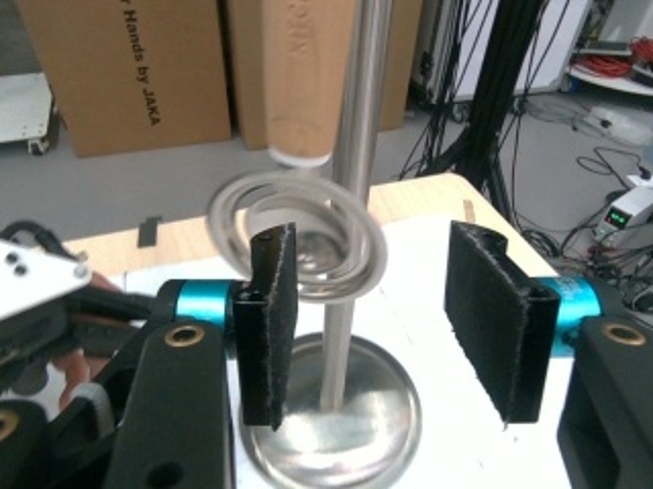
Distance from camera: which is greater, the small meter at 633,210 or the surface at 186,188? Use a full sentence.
Of the small meter at 633,210 and the surface at 186,188, the camera is farther from the surface at 186,188.
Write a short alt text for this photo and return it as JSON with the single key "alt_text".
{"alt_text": "Black gripper jaws in front of a metal stand with a round base, with a wooden cylinder above metal rings"}
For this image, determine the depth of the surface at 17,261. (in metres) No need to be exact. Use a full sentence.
From the lens, the surface at 17,261 is about 0.2 meters away.
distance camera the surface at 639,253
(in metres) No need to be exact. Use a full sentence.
Measured from the camera, the surface at 639,253 is 1.4 meters away.
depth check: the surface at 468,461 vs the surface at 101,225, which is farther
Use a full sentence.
As for the surface at 468,461 and the surface at 101,225, the farther away is the surface at 101,225.
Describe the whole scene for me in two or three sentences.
A gripper with black padded jaws and shiny blue parts faces a metal pole on a round, polished base, which stands on a table with a white covering. Beside the pole are blurry metal rings, with a light wooden cylinder just above them. Cardboard boxes, a grey floor and a tangle of cables fill the background.
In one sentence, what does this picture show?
It shows an open black gripper in front of a metal stand on a table, with a wooden cylinder and metal rings near the pole and a cluttered room behind.
